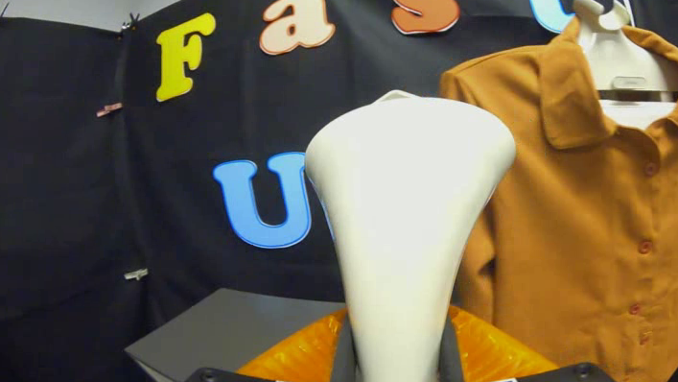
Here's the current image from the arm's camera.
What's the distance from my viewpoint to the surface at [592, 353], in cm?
24.5 cm

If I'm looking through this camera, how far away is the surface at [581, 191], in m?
0.245 m

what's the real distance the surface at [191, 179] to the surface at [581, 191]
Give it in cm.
107.6 cm

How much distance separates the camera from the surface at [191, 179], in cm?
100.8 cm

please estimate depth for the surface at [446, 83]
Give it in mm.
306 mm

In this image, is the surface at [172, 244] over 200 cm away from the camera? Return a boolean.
False

